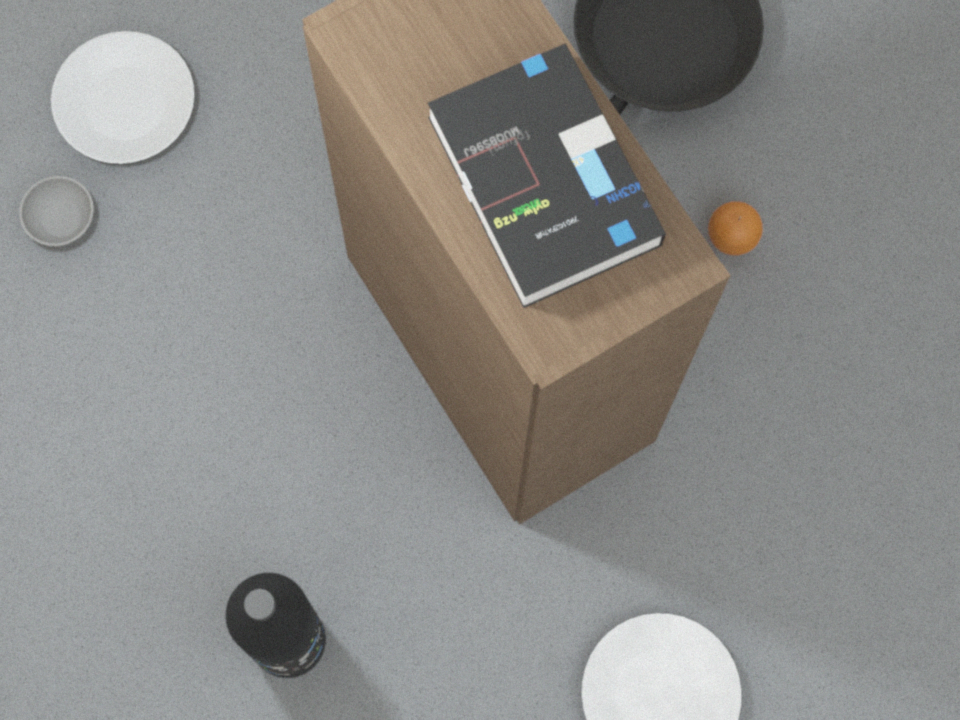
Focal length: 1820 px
1. Which of these is closer to the viewer: the bottle at [275, 625] or the bowl at [56, 211]?
A) the bottle
B) the bowl
A
2. Which of these is closer to the viewer: the plate at [122, 97] or the book at [545, 175]?
A) the plate
B) the book
B
3. How far away does the spot at pixel [649, 710] sit from the point where this was shot?
A) 3 ft
B) 7 ft
B
4. Work out how far the spot at pixel [29, 347] is from the camera's viewpoint.
A) 3 ft
B) 7 ft
C) 11 ft
D) 5 ft
B
